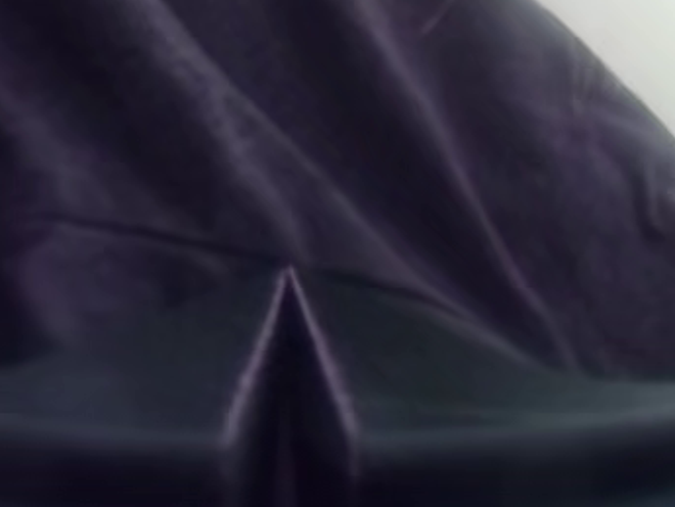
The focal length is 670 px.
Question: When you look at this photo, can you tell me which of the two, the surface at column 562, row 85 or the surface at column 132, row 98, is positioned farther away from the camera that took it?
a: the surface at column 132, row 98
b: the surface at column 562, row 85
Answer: b

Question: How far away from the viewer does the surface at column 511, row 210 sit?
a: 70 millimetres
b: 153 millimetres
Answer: b

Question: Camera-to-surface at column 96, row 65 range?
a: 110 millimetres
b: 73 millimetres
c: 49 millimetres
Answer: a

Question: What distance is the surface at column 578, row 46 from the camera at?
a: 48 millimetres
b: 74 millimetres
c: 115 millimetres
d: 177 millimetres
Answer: d

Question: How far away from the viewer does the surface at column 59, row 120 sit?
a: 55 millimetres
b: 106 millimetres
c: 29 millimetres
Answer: b

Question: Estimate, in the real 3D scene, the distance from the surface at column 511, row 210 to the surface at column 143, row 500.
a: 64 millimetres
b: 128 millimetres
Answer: b

